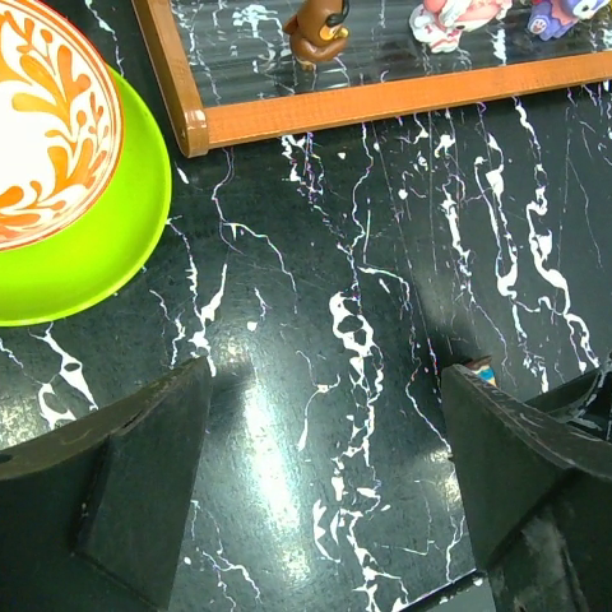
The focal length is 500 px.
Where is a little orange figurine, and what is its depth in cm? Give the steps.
Location: (316, 31)
Edges: (290, 35), (347, 35)
Size in pixels = 347 - 290 = 57 px
Actual size ≈ 3.2 cm
Depth = focal length × actual size / size in pixels = 500 × 3.2 / 57 = 28.1 cm
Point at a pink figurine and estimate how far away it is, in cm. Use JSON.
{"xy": [439, 22], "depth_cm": 31.1}
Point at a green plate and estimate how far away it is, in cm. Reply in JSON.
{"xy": [50, 279], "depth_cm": 25.1}
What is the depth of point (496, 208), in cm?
36.3
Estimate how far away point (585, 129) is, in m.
0.404
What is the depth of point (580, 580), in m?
0.071
